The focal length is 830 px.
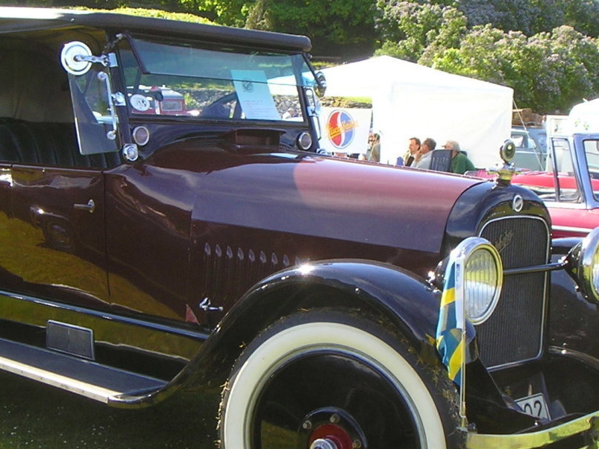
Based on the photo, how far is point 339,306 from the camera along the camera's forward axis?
311 centimetres

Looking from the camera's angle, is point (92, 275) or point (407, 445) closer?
point (407, 445)

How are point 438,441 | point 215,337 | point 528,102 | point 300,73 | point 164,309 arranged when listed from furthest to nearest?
point 528,102 → point 300,73 → point 164,309 → point 215,337 → point 438,441

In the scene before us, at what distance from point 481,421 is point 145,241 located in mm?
1712

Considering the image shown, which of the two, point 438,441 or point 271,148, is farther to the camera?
point 271,148

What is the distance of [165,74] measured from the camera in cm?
410

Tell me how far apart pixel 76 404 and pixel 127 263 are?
1.39 metres

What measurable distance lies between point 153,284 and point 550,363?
1850mm

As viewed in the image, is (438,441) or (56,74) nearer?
(438,441)

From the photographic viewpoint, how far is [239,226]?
11.8 ft

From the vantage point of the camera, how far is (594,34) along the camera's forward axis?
53219mm

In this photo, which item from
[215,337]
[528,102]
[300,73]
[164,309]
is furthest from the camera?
[528,102]

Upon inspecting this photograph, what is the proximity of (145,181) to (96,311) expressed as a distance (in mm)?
753

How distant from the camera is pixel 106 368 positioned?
393 centimetres

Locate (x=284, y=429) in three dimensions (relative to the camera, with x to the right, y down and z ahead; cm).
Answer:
(-6, 76, 305)

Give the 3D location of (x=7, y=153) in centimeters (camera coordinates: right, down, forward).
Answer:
(-171, -41, 479)

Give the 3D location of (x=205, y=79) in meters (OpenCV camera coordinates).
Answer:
(-0.48, -0.75, 4.26)

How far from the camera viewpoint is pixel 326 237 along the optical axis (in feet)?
11.2

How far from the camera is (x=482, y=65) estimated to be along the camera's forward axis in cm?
3054

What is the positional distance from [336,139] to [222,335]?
18.9 ft

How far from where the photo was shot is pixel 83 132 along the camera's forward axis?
3.91m

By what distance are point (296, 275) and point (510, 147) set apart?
4.25ft

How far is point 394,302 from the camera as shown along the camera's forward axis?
2829 millimetres
